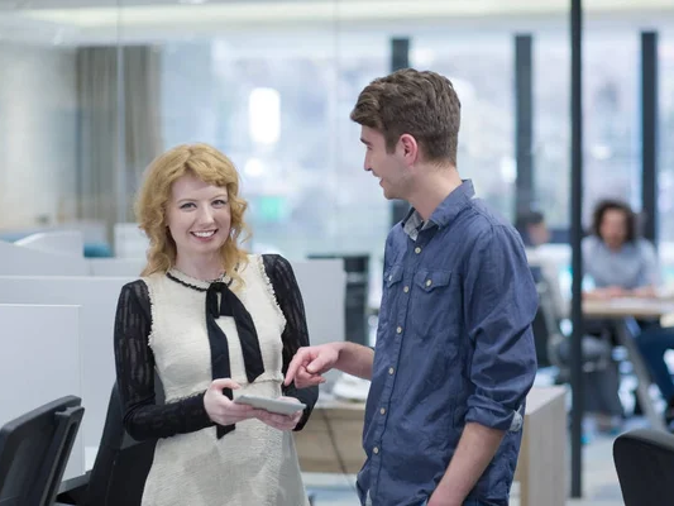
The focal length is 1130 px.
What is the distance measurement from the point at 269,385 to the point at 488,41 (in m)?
3.99

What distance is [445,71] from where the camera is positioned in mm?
6008

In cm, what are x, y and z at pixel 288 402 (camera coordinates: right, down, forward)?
(-8, 25, 192)

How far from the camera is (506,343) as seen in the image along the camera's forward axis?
1786 millimetres

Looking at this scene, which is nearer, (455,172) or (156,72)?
(455,172)

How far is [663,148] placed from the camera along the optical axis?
7.83m

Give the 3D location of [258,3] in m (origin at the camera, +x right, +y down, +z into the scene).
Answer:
(-0.41, -1.32, 6.00)

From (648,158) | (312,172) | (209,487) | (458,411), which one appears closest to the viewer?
(458,411)

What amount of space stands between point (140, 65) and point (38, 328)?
370 cm

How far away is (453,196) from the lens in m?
1.89

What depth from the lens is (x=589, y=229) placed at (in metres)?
7.04

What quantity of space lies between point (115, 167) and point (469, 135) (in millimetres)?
1924

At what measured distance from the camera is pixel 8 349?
103 inches

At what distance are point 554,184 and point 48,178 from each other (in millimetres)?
2716

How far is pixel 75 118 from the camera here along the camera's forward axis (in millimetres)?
6173

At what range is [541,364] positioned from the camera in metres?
6.62

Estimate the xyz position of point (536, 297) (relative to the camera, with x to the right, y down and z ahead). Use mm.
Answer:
(327, 74, 1852)

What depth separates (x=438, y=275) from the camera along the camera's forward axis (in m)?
1.87

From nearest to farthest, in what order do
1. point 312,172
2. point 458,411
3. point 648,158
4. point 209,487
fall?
1. point 458,411
2. point 209,487
3. point 312,172
4. point 648,158

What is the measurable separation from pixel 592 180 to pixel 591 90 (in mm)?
634

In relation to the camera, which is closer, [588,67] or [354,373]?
[354,373]

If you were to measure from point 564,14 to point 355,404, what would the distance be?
2.94 meters
